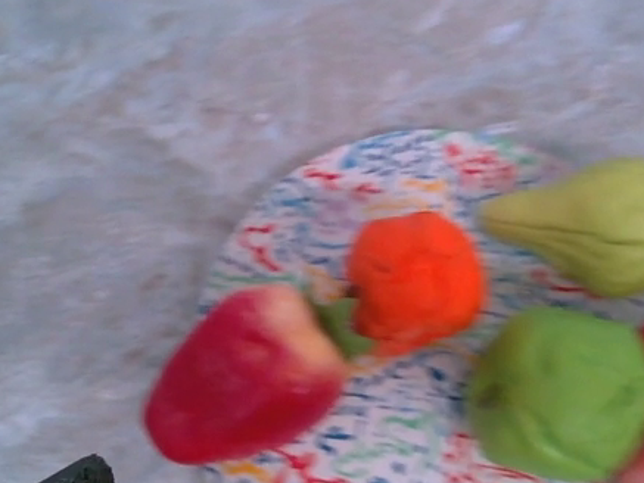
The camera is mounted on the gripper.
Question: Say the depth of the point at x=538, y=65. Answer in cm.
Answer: around 36.1 cm

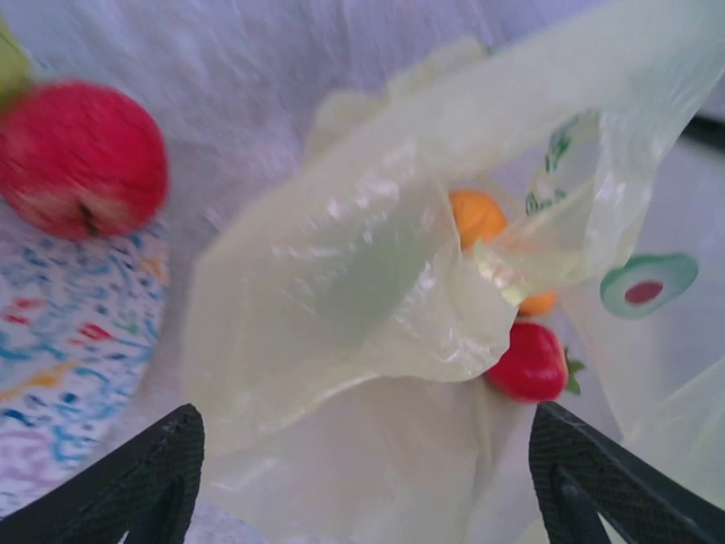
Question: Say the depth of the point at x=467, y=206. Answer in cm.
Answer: around 30.0 cm

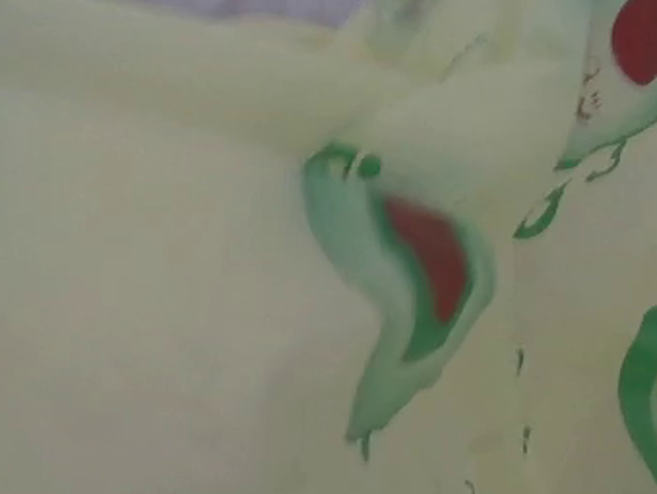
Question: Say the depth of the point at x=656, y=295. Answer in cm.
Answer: around 17.8 cm

